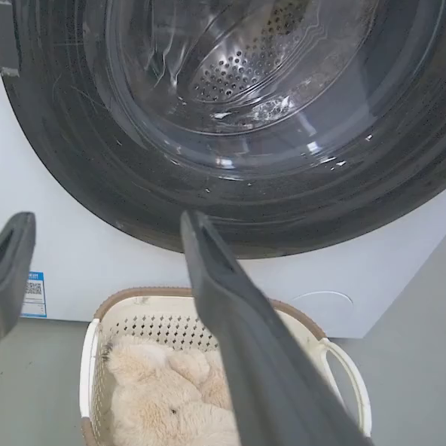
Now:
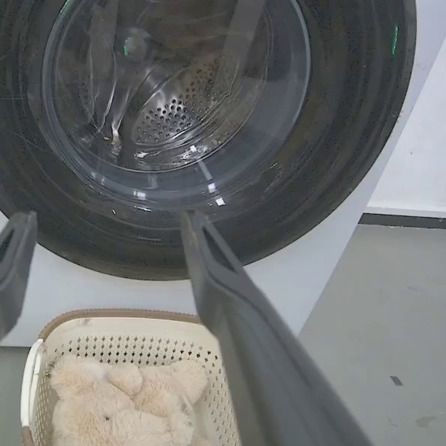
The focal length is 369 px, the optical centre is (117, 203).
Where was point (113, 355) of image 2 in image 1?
[171, 335]
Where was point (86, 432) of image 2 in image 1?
[151, 425]
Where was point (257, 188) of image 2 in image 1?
[358, 155]
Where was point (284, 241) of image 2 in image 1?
[385, 218]
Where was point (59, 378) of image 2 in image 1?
[118, 362]
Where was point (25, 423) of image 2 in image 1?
[85, 412]
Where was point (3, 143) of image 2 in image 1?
[58, 99]
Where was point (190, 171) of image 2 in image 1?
[272, 133]
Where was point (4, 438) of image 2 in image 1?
[57, 416]
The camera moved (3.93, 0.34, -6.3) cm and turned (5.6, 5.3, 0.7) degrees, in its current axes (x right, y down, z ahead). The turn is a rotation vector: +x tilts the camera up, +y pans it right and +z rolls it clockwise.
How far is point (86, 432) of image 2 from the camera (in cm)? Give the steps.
Match in image 1: (151, 425)
Lens distortion: small
Corrected for the turn = (151, 425) rotated by (-5.6, -5.3, -0.7) degrees = (121, 476)
Shift in y = 476 - 432 = 44 px
Pixels from centre = 476 - 203 = 273 px
Depth = (focal length * move down - pixels from centre * move ahead) / shift = (369 * 0.34 - 273 * (-6.3)) / 44 = (125.46 - (-1719.9)) / 44 = 1845.36 / 44 = 41.9 cm
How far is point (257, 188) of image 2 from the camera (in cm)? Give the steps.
Match in image 1: (358, 155)
Lens distortion: too large to triangulate
Depth by eye ≈ 47.5 cm
